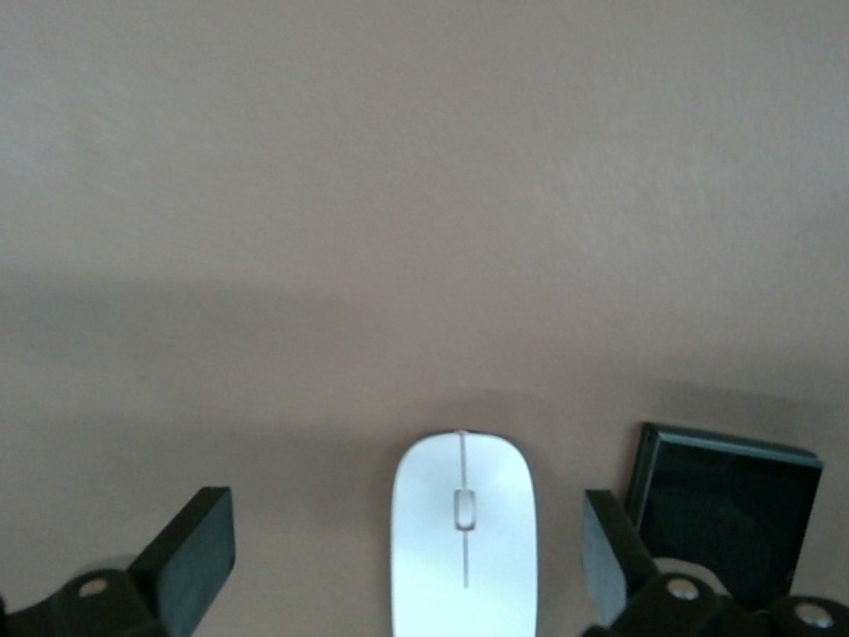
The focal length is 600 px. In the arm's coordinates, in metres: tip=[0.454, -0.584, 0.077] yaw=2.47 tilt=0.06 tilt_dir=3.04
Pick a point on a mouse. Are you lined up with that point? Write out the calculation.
Mouse: pixel (462, 521)
Where the gripper would land: (410, 450)
Error right in the picture ≈ 0.020 m
Error up in the picture ≈ -0.027 m
Picture right, in the arm's axes = (cos(yaw), sin(yaw)) = (cos(2.47), sin(2.47)) = (-0.783, 0.622)
Picture up, in the arm's axes = (-sin(yaw), cos(yaw)) = (-0.622, -0.783)
Move = error right * picture right + error up * picture up = 0.020 * (-0.783, 0.622) + (-0.027) * (-0.622, -0.783) = (0.001, 0.034) m
New position = tip + move = (0.454, -0.584) + (0.001, 0.034) = (0.455, -0.550) m
Length of the move = sqrt(0.001^2 + 0.034^2) = 0.034 m
Lined up (within 0.02 m)? 0.034 >= 0.02, so no
